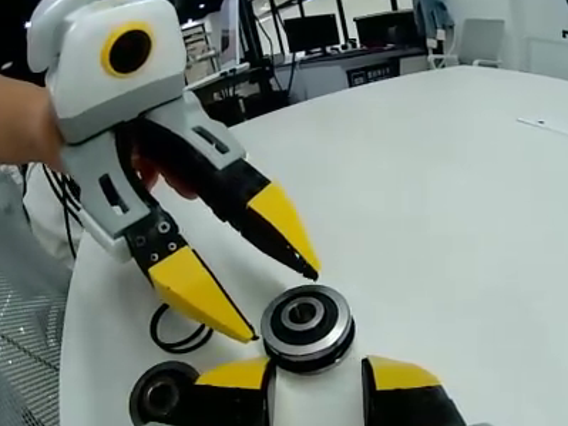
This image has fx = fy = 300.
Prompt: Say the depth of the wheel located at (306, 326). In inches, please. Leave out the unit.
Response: 5

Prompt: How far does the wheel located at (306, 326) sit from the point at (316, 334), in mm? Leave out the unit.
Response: 5

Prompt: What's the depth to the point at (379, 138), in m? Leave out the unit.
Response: 0.35

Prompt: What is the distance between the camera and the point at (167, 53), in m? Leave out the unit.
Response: 0.13

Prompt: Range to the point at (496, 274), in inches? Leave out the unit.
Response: 5

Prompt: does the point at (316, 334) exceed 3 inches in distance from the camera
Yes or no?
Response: yes

